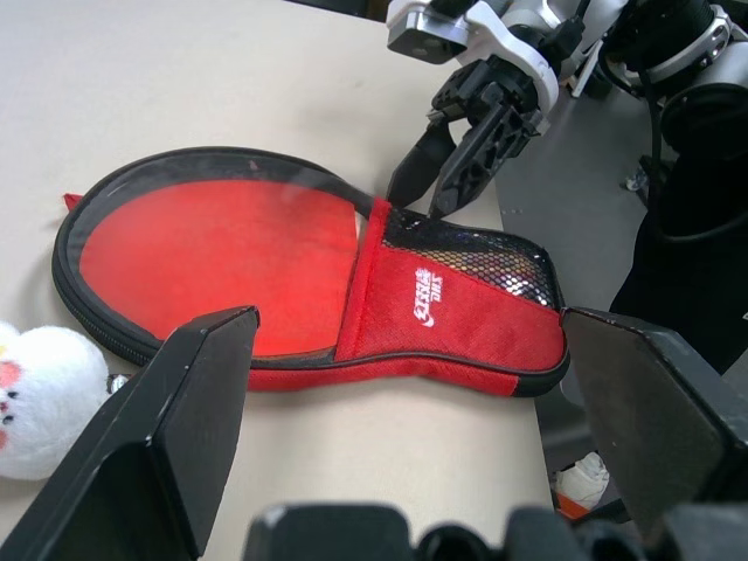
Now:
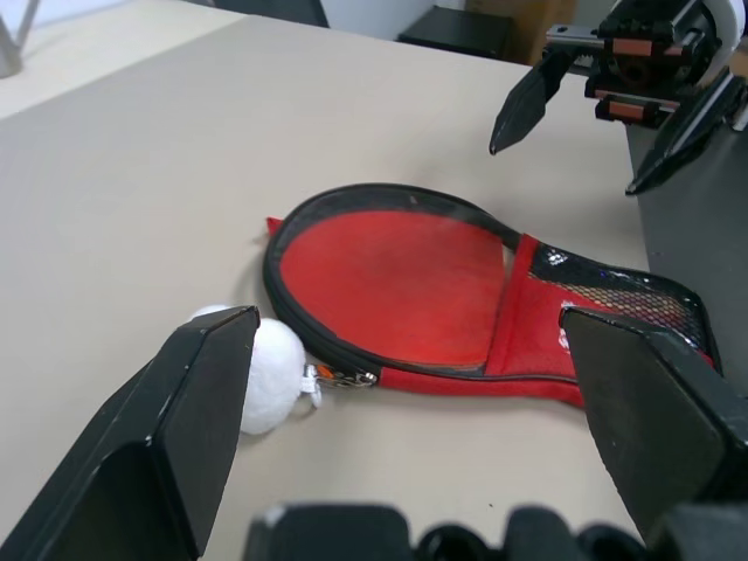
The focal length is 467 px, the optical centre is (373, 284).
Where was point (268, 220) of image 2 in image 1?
[66, 197]
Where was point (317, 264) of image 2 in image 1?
[130, 249]
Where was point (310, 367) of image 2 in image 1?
[118, 379]
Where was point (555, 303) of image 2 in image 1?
[409, 272]
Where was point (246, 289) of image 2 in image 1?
[39, 286]
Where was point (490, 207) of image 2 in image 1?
[339, 169]
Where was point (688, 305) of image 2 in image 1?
[538, 262]
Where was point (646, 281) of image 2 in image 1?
[500, 240]
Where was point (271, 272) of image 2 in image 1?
[66, 264]
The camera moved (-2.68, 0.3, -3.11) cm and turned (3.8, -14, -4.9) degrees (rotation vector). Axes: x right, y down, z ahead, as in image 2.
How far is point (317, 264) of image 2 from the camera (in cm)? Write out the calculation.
Same point in image 1: (130, 249)
Lens distortion: small
Corrected for the turn = (130, 249) rotated by (-3.8, 14, 4.9) degrees = (264, 268)
Disparity in x = 264 - 317 = -53 px
Pixels from centre = 264 - 373 = -109 px
Depth = (focal length * move right - pixels from centre * move ahead) / disparity = (467 * (-2.68) - (-109) * (-3.11)) / (-53) = (-1251.56 - 338.99) / (-53) = -1590.55 / (-53) = 30.0 cm
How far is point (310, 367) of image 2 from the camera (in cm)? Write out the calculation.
Same point in image 1: (118, 379)
Lens distortion: small
Corrected for the turn = (118, 379) rotated by (-3.8, 14, 4.9) degrees = (241, 385)
Disparity in x = 241 - 310 = -69 px
Pixels from centre = 241 - 373 = -132 px
Depth = (focal length * move right - pixels from centre * move ahead) / disparity = (467 * (-2.68) - (-132) * (-3.11)) / (-69) = (-1251.56 - 410.52) / (-69) = -1662.08 / (-69) = 24.1 cm
